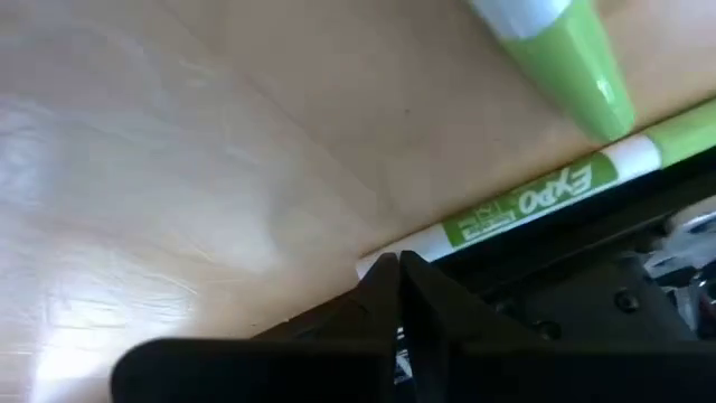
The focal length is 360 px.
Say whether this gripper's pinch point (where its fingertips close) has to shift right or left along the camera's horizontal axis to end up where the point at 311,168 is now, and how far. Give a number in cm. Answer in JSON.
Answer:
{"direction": "left", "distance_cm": 2.3}

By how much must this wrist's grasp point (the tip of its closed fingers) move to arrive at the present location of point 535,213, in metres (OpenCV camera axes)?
(0.043, -0.016, 0.001)

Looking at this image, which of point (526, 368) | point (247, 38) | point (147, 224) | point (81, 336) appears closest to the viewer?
point (526, 368)

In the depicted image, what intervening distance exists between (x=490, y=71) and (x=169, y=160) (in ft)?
0.256

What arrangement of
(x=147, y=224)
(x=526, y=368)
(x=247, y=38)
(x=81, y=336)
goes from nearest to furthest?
(x=526, y=368) < (x=247, y=38) < (x=147, y=224) < (x=81, y=336)

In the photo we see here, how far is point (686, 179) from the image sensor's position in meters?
0.112

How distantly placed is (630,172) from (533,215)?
0.098ft

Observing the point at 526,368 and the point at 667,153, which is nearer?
the point at 526,368

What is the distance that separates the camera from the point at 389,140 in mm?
95

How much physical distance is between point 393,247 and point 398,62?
0.067 meters

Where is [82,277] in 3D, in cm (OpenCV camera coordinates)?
(-8.5, 2.2, 11.0)

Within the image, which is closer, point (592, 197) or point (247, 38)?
point (247, 38)

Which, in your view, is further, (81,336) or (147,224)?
(81,336)

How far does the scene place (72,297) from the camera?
0.117 meters

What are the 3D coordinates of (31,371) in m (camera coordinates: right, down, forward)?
(-0.139, 0.071, 0.153)

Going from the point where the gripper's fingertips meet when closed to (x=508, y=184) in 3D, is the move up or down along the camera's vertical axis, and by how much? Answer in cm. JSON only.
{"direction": "up", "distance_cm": 2.5}

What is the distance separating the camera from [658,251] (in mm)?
117

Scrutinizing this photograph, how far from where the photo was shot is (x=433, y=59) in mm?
80

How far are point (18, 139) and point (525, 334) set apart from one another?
9.8 centimetres

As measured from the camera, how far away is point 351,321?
6.4cm

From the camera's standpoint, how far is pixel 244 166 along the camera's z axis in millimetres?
92

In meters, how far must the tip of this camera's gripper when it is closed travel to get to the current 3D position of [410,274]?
0.023

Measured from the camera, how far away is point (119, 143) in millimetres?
76

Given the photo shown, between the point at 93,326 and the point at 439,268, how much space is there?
0.129 metres

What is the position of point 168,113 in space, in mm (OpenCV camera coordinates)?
(-39, -18, 73)

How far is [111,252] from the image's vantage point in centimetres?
10.4
